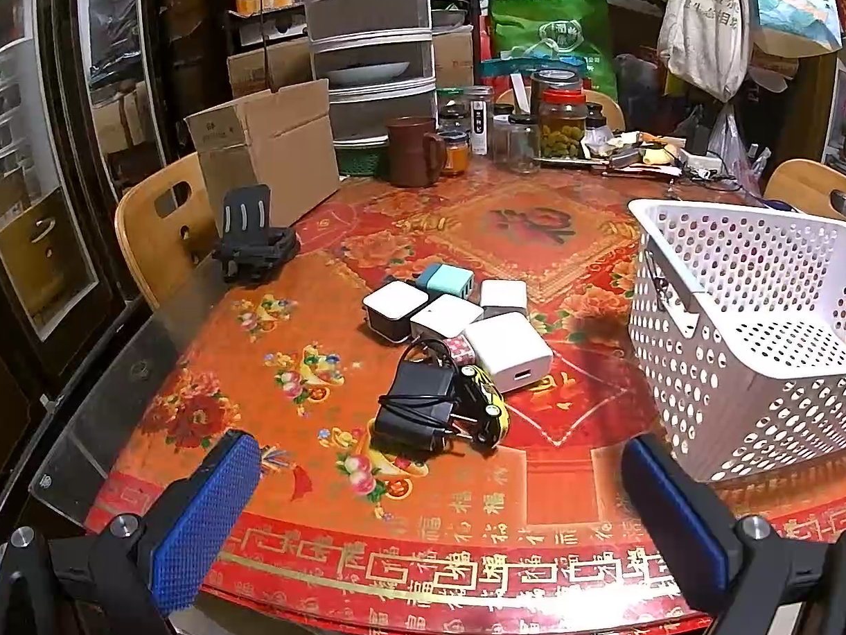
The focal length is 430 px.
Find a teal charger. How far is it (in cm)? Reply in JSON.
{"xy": [438, 279], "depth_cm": 40.5}
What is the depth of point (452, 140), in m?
0.71
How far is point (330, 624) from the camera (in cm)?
18.7
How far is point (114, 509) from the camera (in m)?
0.23
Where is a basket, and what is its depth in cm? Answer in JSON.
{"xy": [785, 341], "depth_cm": 31.4}
